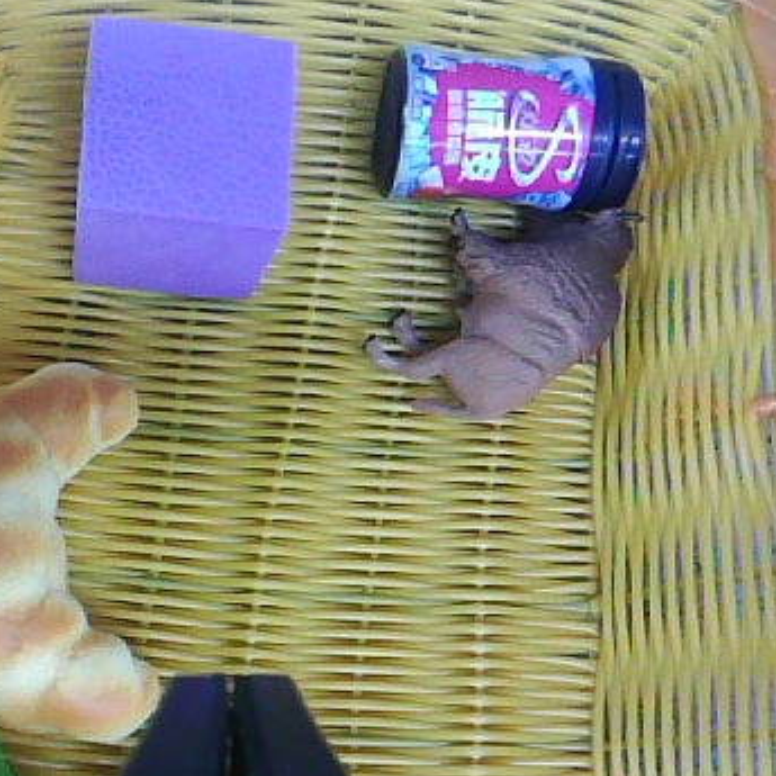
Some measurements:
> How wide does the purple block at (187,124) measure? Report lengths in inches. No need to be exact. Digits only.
2
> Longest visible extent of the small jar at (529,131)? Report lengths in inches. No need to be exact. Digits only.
3
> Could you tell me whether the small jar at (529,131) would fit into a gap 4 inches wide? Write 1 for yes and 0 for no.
1
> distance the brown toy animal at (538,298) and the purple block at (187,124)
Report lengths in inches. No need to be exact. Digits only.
5
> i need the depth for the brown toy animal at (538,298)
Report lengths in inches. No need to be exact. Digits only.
14
